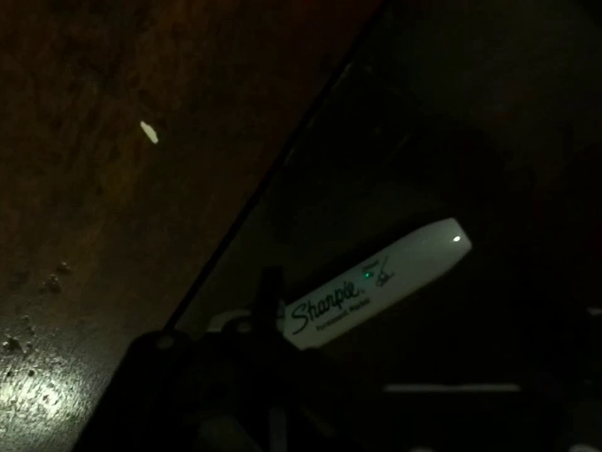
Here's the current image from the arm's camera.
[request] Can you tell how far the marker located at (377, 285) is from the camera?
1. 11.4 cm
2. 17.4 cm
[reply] 2.
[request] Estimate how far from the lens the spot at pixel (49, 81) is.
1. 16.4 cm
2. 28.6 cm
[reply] 1.
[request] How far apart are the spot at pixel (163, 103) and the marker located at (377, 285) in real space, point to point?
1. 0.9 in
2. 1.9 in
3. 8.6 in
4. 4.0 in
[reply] 4.
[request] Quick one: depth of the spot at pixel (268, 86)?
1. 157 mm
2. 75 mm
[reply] 1.
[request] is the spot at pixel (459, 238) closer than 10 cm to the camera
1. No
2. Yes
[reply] 1.
